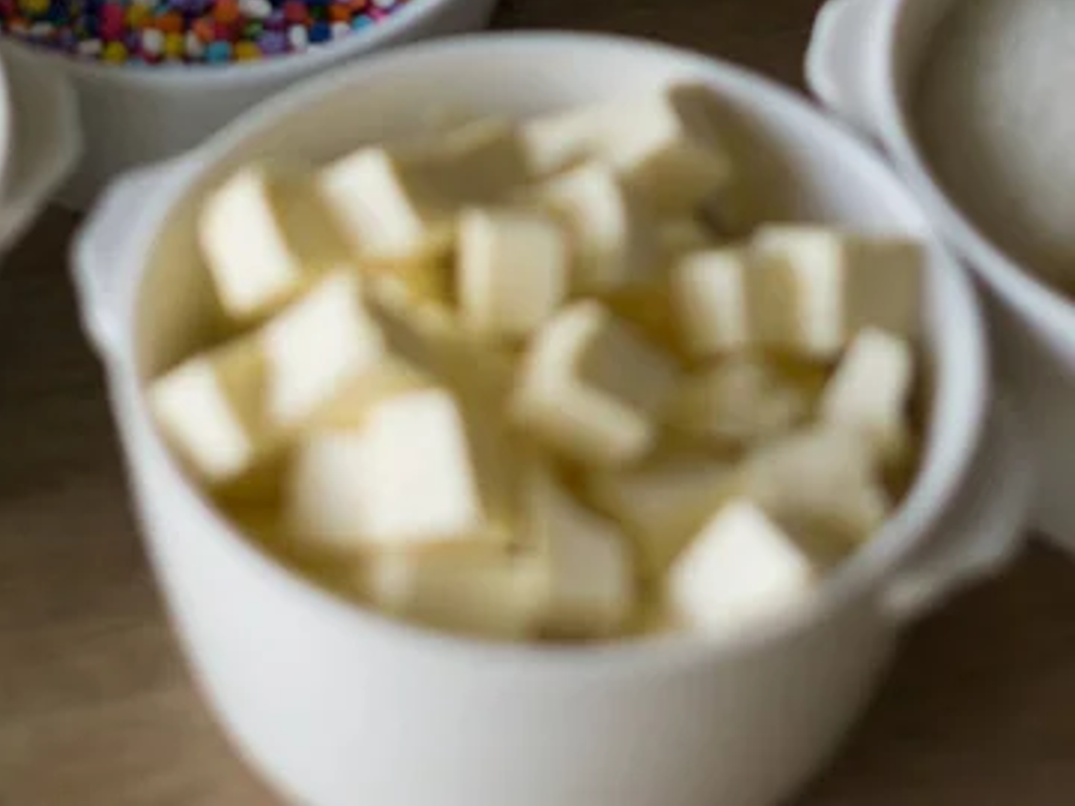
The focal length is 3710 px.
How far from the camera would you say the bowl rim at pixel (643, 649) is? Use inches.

15.0 inches

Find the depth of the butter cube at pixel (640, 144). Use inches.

16.8 inches

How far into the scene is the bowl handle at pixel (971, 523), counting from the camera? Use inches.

15.6 inches

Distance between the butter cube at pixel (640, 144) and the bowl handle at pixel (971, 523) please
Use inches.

2.4 inches

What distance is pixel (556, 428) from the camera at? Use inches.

15.9 inches

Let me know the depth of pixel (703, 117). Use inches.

17.2 inches

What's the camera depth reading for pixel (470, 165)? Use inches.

16.9 inches

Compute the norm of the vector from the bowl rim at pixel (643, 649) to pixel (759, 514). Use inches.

0.8 inches

